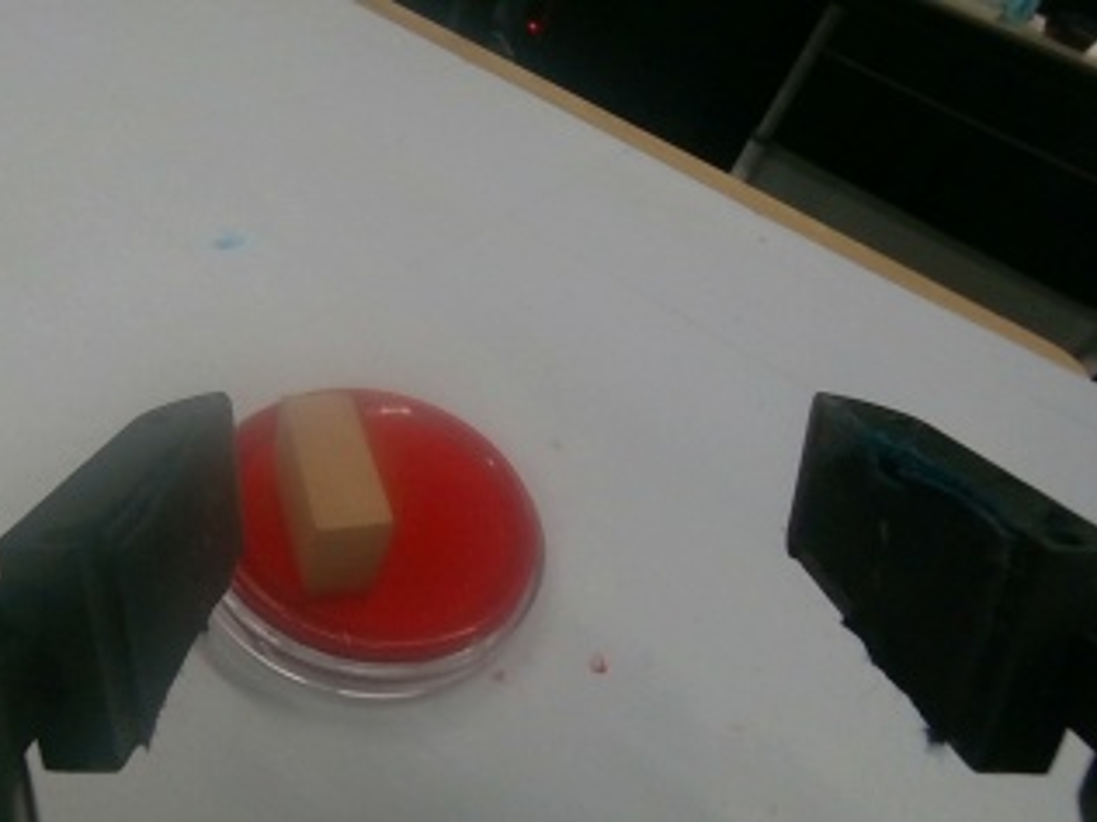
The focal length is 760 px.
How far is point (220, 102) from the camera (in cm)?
33.3
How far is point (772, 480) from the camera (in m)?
0.25
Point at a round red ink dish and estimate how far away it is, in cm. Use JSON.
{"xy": [383, 643], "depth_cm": 14.6}
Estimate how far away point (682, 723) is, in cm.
17.0
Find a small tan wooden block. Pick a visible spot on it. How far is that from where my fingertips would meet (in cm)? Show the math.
Where the fingertips would meet: pixel (516, 459), depth ~ 11.2 cm
Small tan wooden block: pixel (331, 494), depth ~ 14.1 cm
Ahead = object depth - fingertip depth = 14.1 - 11.2 = 2.9 cm
Right of the fingertips ~ -3.2 cm
Down from the fingertips ~ 0.8 cm
Total distance = sqrt(ahead**2 + right**2 + down**2) = sqrt(2.9**2 + (-3.2)**2 + 0.8**2) = 4.4 cm
